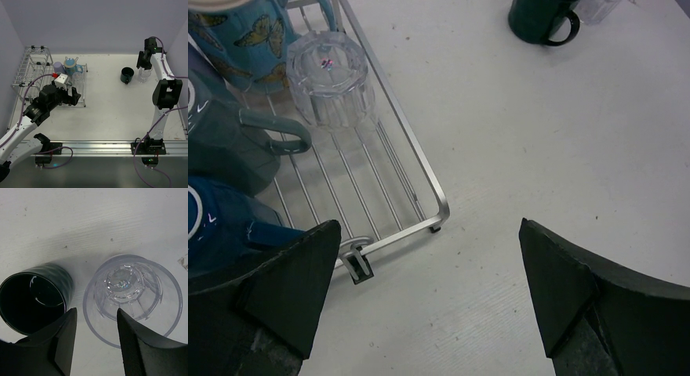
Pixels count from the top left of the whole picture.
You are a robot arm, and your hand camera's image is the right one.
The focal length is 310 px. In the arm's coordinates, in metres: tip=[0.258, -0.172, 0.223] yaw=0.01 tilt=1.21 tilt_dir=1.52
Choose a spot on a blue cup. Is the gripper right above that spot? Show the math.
Blue cup: pixel (219, 227)
Going straight down, the gripper lands at: (402, 277)
Offset right in the picture ≈ -0.123 m
Offset up in the picture ≈ 0.015 m
Picture right, in the arm's axes = (cos(yaw), sin(yaw)) = (cos(0.01), sin(0.01)) = (1.000, 0.010)
Picture up, in the arm's axes = (-sin(yaw), cos(yaw)) = (-0.010, 1.000)
Move = offset right × picture right + offset up × picture up = -0.123 × (1.000, 0.010) + 0.015 × (-0.010, 1.000) = (-0.123, 0.014) m
Target = tip + move = (0.258, -0.172) + (-0.123, 0.014) = (0.135, -0.158) m
Distance to move = √((-0.123)² + 0.014²) = 0.124 m
Lined up (within 0.02 m)? 0.124 ≥ 0.02, so no
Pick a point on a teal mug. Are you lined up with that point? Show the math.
Teal mug: pixel (227, 141)
Going straight down, the gripper lands at: (402, 277)
Offset right in the picture ≈ -0.141 m
Offset up in the picture ≈ 0.084 m
Picture right, in the arm's axes = (cos(yaw), sin(yaw)) = (cos(0.01), sin(0.01)) = (1.000, 0.010)
Picture up, in the arm's axes = (-sin(yaw), cos(yaw)) = (-0.010, 1.000)
Move = offset right × picture right + offset up × picture up = -0.141 × (1.000, 0.010) + 0.084 × (-0.010, 1.000) = (-0.142, 0.083) m
Target = tip + move = (0.258, -0.172) + (-0.142, 0.083) = (0.116, -0.089) m
Distance to move = √((-0.142)² + 0.083²) = 0.164 m
Lined up (within 0.02 m)? 0.164 ≥ 0.02, so no
